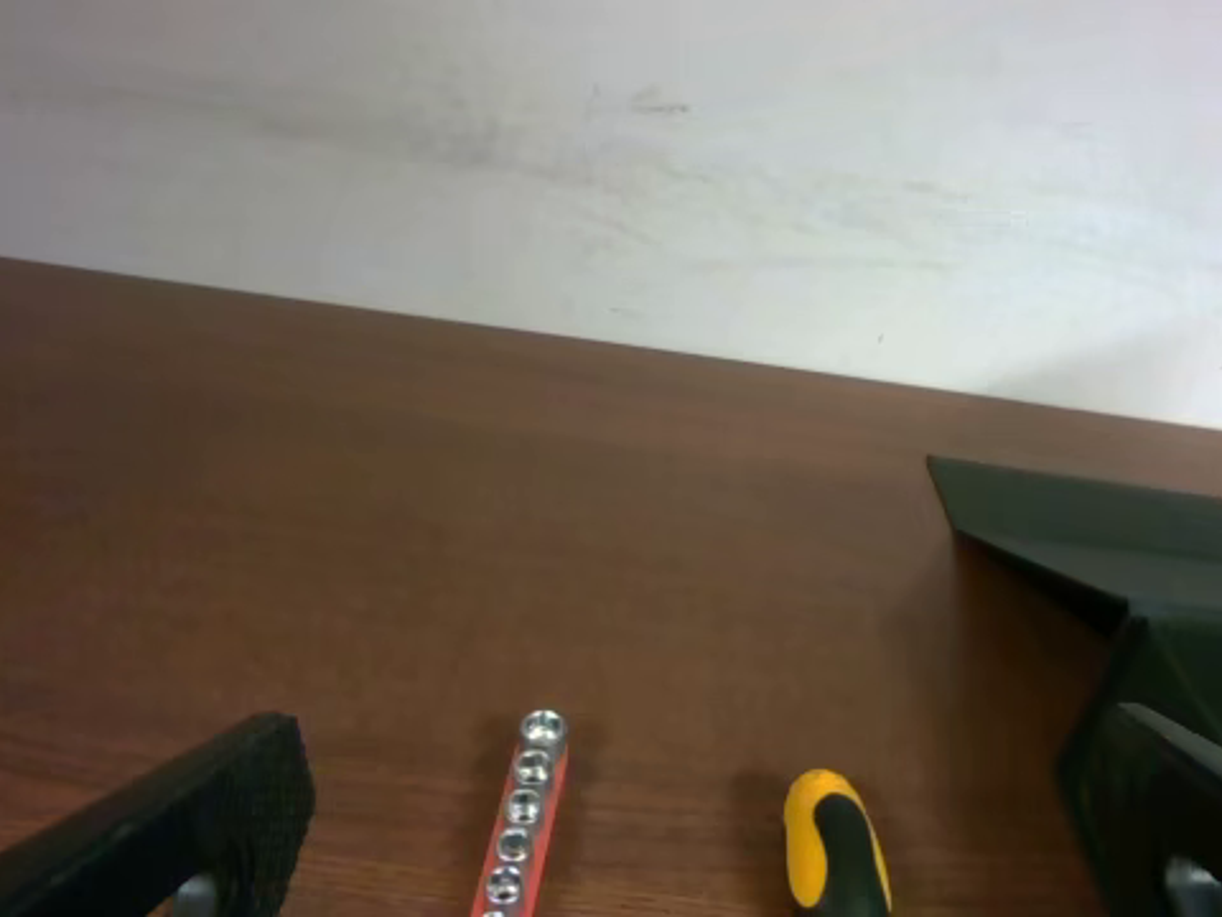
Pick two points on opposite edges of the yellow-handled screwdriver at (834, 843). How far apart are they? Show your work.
True size ≈ 2.7 cm
Edge pixels: (788, 847), (877, 841)
Size in the image = √((877 - 788)² + (847 - 841)²) = 89 px
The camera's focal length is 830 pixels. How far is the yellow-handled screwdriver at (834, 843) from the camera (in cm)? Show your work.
Depth = focal length × true size / size in the image = 830 × 2.7 / 89 = 25.2 cm
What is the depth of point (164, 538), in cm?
36.0
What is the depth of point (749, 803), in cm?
29.0
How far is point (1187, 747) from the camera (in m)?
0.079
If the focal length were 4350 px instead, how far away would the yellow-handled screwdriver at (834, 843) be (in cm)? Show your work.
Depth = focal length × true size / size in the image = 4350 × 2.7 / 89 = 132.0 cm
